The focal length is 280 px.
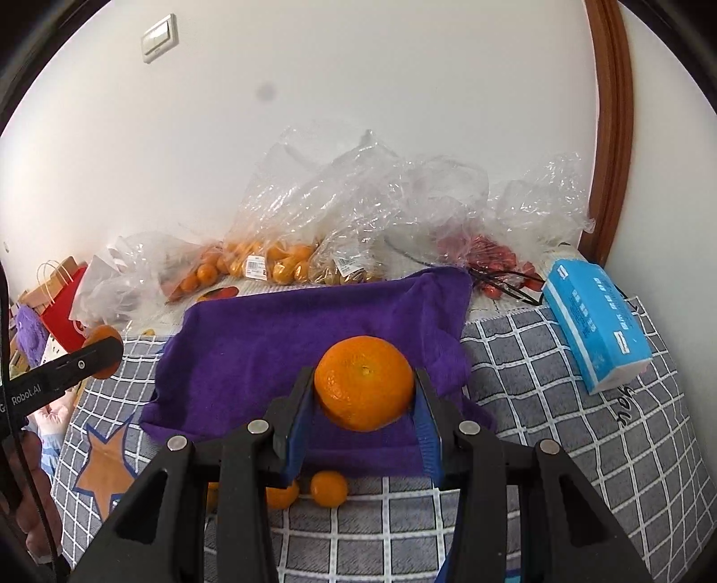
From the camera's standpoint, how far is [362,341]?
0.379 ft

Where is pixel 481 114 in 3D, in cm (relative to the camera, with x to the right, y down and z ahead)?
(18.7, -30.0, 33.1)

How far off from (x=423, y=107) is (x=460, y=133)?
72 millimetres

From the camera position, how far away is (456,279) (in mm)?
328

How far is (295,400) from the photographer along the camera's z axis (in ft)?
0.296

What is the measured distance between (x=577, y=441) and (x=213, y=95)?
2.200 ft

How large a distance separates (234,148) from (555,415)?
0.580 meters

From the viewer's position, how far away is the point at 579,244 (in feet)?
1.449

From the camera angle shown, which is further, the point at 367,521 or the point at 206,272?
the point at 206,272

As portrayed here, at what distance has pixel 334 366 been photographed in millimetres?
105

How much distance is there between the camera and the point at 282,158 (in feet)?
1.060

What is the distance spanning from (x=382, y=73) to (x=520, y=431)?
48.1 centimetres

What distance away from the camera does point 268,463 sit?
0.210 feet

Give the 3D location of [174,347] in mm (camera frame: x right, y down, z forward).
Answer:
(-248, 56, 299)

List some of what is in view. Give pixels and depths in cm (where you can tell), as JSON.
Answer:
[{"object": "blue tissue pack", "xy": [596, 324], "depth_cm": 20.4}, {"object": "checked cloth", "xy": [559, 425], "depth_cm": 19.2}, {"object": "purple towel", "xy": [287, 340], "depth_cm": 32.9}, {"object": "red paper bag", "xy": [62, 305]}]

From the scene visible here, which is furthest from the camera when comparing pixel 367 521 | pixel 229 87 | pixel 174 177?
pixel 174 177

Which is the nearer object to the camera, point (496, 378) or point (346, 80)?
point (496, 378)

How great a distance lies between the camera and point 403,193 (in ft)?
1.006
